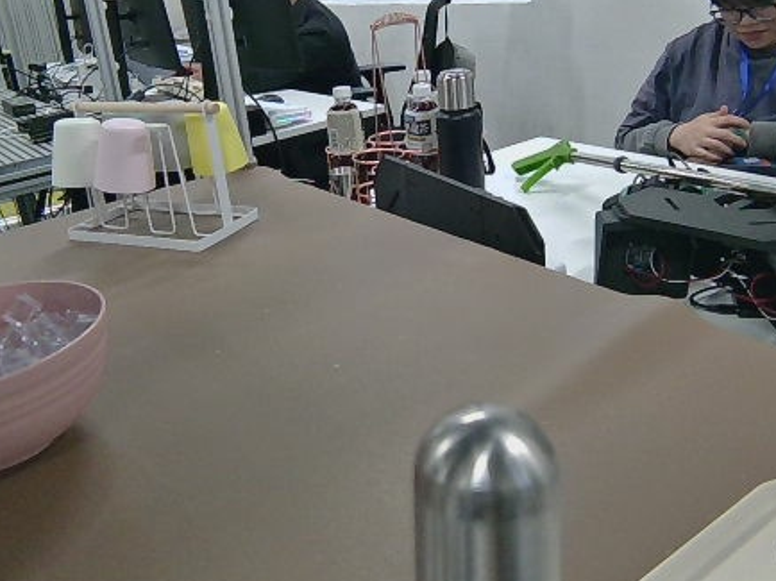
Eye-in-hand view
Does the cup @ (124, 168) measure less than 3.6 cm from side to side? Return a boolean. False
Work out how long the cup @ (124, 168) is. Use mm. Maybe 95 mm.
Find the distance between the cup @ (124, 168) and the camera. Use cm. Approximately 104.9 cm.
